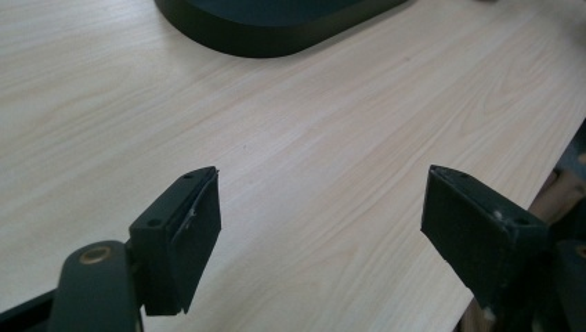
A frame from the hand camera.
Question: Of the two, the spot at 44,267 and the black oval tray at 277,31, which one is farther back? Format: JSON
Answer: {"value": "black oval tray at 277,31"}

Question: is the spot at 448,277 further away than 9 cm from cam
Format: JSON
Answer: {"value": true}

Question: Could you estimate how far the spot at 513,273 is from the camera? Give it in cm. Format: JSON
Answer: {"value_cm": 6.7}

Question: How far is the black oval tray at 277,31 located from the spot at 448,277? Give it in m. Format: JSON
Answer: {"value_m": 0.196}

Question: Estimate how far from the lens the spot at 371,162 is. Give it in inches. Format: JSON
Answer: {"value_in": 8.2}

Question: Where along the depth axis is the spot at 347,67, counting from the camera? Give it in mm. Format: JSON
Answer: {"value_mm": 244}

